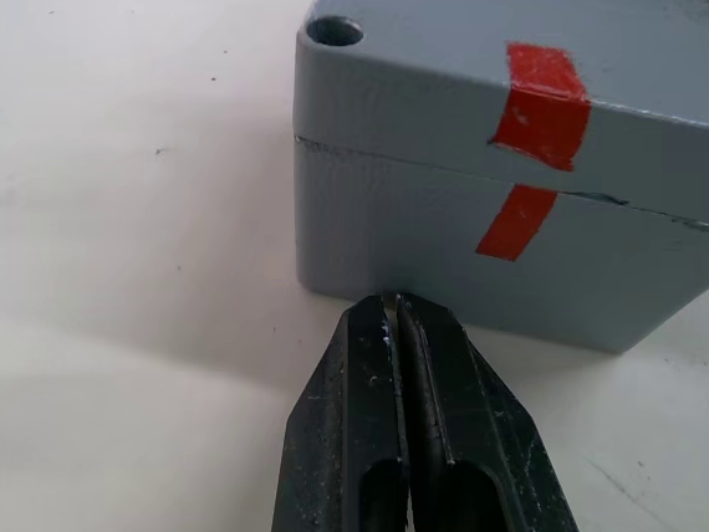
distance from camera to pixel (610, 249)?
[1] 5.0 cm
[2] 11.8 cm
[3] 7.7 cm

[3]

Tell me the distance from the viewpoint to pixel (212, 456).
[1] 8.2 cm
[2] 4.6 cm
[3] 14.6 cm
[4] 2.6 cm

[1]

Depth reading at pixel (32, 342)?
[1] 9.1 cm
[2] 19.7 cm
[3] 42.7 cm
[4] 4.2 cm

[1]

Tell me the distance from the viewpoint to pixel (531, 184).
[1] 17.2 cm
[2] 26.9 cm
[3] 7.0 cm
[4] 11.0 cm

[3]

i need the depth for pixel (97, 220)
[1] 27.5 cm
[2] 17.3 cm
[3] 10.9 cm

[3]

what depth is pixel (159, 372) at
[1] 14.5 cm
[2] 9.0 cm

[2]

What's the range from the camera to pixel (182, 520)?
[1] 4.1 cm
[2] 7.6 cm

[2]

